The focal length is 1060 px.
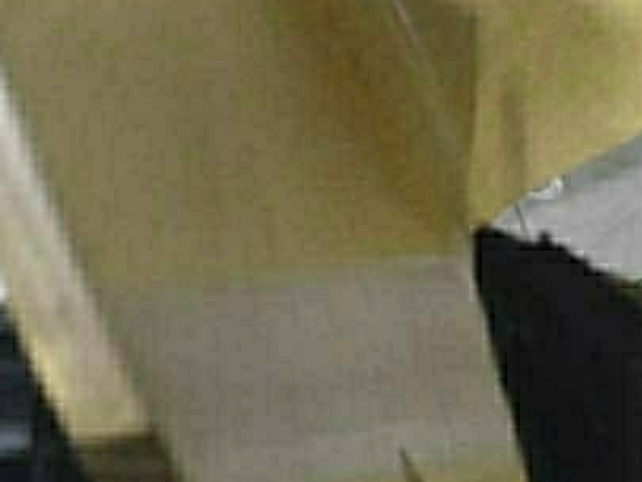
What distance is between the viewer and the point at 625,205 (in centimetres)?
106.6

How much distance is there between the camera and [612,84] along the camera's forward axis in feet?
1.76

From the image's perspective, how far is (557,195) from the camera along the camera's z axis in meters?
1.02

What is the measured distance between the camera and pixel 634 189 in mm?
1058

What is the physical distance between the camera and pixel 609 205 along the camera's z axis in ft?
3.47

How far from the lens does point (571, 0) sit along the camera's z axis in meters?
0.51

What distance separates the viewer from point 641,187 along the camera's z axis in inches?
41.71
